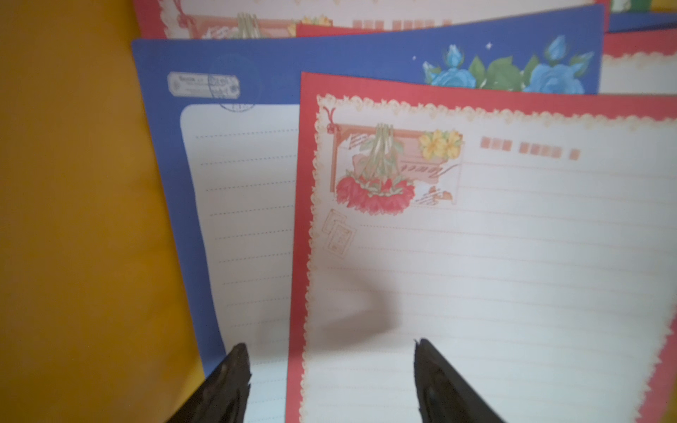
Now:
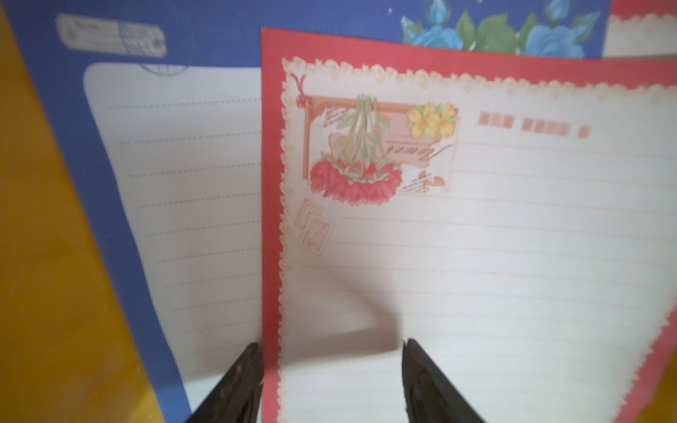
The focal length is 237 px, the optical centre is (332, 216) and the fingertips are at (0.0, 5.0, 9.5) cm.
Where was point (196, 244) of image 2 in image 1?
[249, 247]
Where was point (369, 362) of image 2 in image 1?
[383, 357]
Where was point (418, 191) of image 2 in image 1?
[428, 204]
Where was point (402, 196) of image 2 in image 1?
[415, 207]
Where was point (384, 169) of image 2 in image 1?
[399, 184]
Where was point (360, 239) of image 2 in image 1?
[378, 244]
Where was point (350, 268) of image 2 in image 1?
[368, 270]
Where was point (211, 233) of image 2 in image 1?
[260, 238]
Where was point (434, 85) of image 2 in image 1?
[441, 116]
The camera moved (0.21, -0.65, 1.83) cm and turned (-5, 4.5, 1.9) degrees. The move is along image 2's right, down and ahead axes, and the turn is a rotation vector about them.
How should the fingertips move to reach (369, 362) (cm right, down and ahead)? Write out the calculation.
Same point in image 1: (383, 357)
Lens distortion: small
Corrected for the turn = (383, 357) rotated by (5, -4.5, -1.9) degrees = (366, 327)
Shift in y = 327 − 362 = -35 px
Pixels from centre = 327 − 216 = 111 px
Depth = (focal length × move down − pixels from centre × move ahead) ÷ shift = (237 × (-0.65) − 111 × 1.83) ÷ (-35) = (-154.05 − 203.13) ÷ (-35) = -357.18 ÷ (-35) = 10.2 cm
Right of the camera ≈ 1.6 cm
Down from the camera ≈ 5.9 cm
Offset = (right, down, depth) − fingertips = (1.6, 5.9, 10.2) − (0.0, 5.0, 9.5) = (1.6, 0.9, 0.7) cm
Would closing now pinch that exact spot? maybe
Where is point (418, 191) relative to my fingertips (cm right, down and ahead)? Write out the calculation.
Same point in image 1: (428, 204)
Lens distortion: small
Corrected for the turn = (428, 204) rotated by (5, -4.5, -1.9) degrees = (407, 181)
Shift in x = 407 − 418 = -11 px
Pixels from centre = 407 − 332 = 75 px
Depth = (focal length × move right − pixels from centre × move ahead) ÷ shift = (237 × 0.21 − 75 × 1.83) ÷ (-11) = (49.77 − 137.25) ÷ (-11) = -87.48 ÷ (-11) = 8.0 cm
Right of the camera = (x − centre x) × depth ÷ focal length = (418 − 332) × 8.0 ÷ 237 = 2.9 cm
Down from the camera = (y − centre y) × depth ÷ focal length = (191 − 216) × 8.0 ÷ 237 = -0.8 cm
Offset = (right, down, depth) − fingertips = (2.9, -0.8, 8.0) − (0.0, 5.0, 9.5) = (2.9, -5.8, -1.5) cm
Would closing now pinch that exact spot? no
